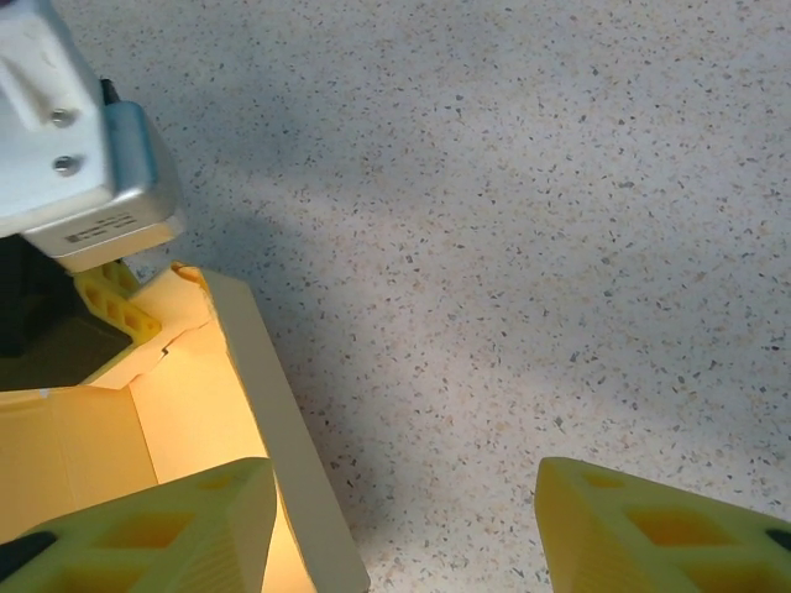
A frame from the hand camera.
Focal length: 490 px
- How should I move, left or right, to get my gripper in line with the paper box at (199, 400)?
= left
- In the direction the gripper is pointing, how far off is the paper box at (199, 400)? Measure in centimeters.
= 13.4
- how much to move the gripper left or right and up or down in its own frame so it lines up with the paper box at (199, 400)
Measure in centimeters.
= left 10.5, down 8.6
